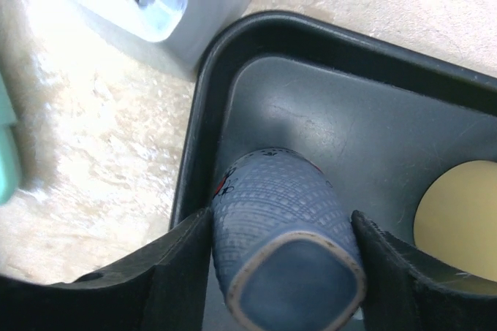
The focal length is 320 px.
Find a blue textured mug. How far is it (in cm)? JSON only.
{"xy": [291, 275], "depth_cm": 10.0}
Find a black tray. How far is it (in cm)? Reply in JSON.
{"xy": [389, 115], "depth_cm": 18.5}
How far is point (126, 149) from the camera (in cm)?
16.8
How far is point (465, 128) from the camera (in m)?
0.20
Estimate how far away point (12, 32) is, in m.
0.15
